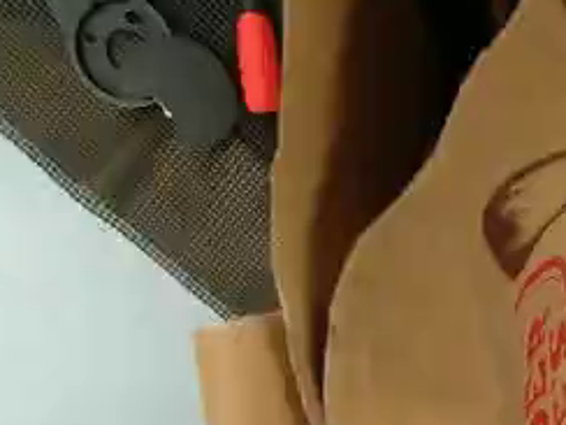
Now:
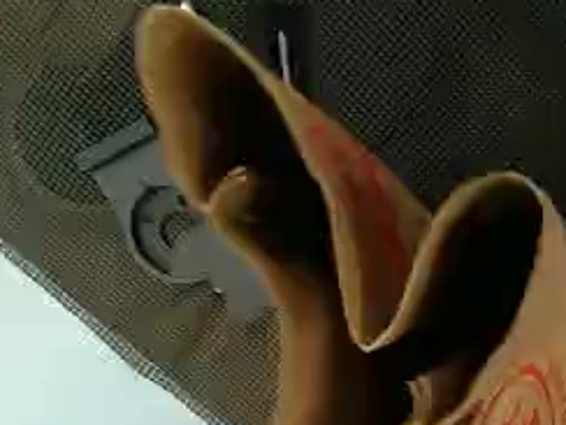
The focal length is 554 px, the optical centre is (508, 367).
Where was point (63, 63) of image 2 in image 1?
out of view
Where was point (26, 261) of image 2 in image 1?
out of view
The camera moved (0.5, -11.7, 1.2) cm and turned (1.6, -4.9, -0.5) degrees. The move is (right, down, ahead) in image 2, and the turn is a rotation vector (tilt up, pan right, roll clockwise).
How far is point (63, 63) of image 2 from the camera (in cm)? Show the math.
In image 1: out of view, so can't triangulate
Depth by eye ≈ 37.7 cm
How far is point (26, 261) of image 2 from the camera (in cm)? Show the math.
In image 1: out of view, so can't triangulate
Depth by eye ≈ 41.4 cm
